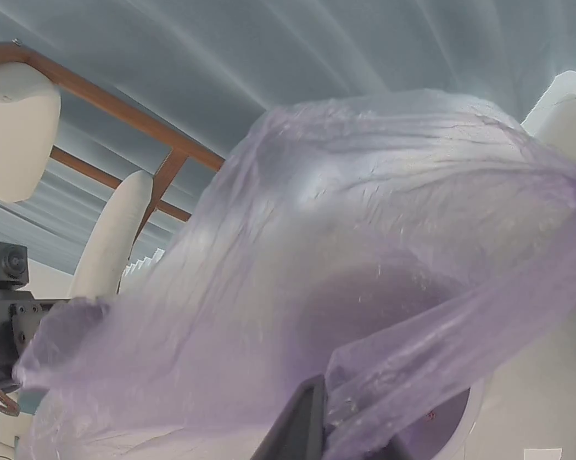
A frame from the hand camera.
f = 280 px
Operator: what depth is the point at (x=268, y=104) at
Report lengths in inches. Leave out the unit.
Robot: 21.1
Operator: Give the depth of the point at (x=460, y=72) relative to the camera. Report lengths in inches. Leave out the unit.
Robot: 16.7
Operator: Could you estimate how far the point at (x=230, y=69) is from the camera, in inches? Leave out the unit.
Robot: 18.5
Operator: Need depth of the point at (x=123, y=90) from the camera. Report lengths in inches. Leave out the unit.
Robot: 21.2
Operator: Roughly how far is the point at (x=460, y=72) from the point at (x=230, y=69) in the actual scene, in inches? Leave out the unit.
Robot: 16.5
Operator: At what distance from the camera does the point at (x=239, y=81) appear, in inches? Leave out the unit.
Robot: 19.1
